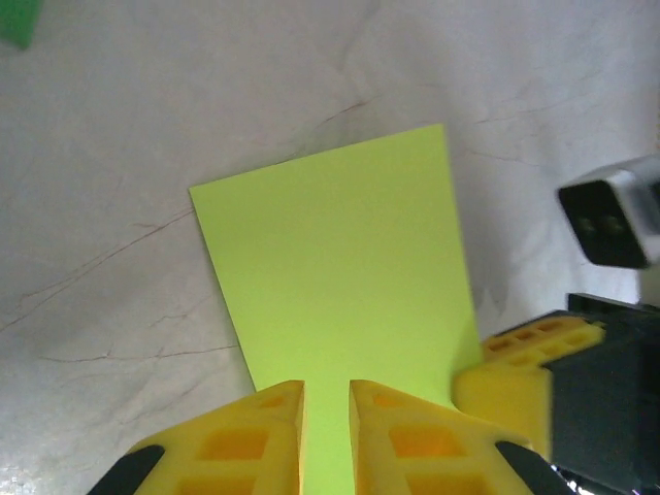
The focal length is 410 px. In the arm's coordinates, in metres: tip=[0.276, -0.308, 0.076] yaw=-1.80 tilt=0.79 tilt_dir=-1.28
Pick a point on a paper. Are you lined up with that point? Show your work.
Paper: pixel (340, 268)
Where the gripper would land if lowered straight down: (212, 341)
Error right in the image ~ 0.047 m
Error up in the image ~ 0.021 m
Image right, in the arm's axes = (cos(yaw), sin(yaw)) = (cos(-1.80), sin(-1.80)) = (-0.227, -0.974)
Image up, in the arm's axes = (-sin(yaw), cos(yaw)) = (0.974, -0.227)
Move = error right * image right + error up * image up = 0.047 * (-0.227, -0.974) + 0.021 * (0.974, -0.227) = (0.010, -0.051) m
Goal = tip + move = (0.276, -0.308) + (0.010, -0.051) = (0.286, -0.359) m
Length of the move = sqrt(0.010**2 + (-0.051)**2) = 0.052 m
Lined up (within 0.02 m)? 0.052 >= 0.02, so no
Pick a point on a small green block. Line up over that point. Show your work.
Small green block: pixel (19, 23)
Where the gripper would land if lowered straight down: (212, 341)
Error right in the image ~ -0.047 m
Error up in the image ~ 0.089 m
Image right, in the arm's axes = (cos(yaw), sin(yaw)) = (cos(-1.80), sin(-1.80)) = (-0.227, -0.974)
Image up, in the arm's axes = (-sin(yaw), cos(yaw)) = (0.974, -0.227)
Move = error right * image right + error up * image up = -0.047 * (-0.227, -0.974) + 0.089 * (0.974, -0.227) = (0.097, 0.026) m
Goal = tip + move = (0.276, -0.308) + (0.097, 0.026) = (0.373, -0.282) m
Length of the move = sqrt(0.097**2 + 0.026**2) = 0.100 m
Lined up already (within 0.02 m)? 0.100 >= 0.02, so no
